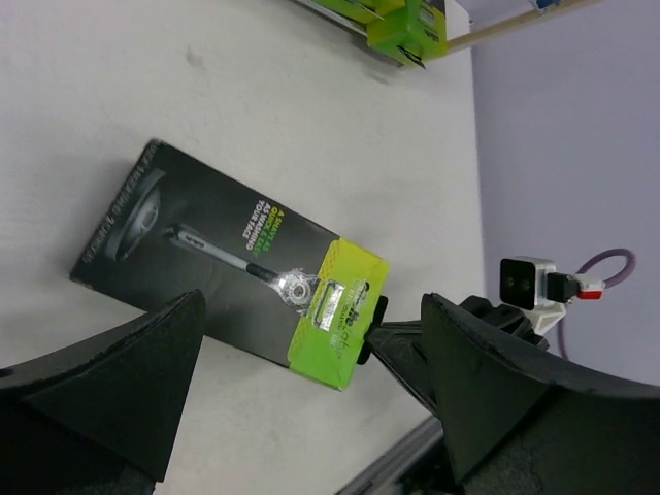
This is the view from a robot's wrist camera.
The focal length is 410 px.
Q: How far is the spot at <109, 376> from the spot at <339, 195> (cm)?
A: 39.8 cm
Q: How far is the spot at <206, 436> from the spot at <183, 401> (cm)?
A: 23.3 cm
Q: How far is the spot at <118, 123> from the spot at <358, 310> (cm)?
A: 21.4 cm
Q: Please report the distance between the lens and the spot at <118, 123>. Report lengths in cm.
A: 28.1 cm
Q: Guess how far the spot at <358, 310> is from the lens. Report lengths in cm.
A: 28.5 cm
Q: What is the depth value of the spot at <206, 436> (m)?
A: 0.329 m
